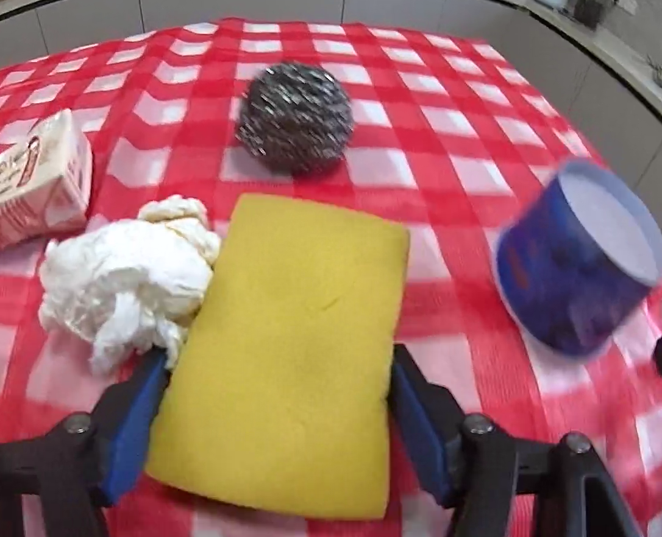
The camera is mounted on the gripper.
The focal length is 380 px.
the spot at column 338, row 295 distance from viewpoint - 11 centimeters
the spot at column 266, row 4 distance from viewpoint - 109 centimeters
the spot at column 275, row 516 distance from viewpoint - 9 centimeters
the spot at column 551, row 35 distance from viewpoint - 112 centimeters
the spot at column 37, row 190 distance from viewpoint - 11 centimeters
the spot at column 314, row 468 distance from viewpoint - 9 centimeters
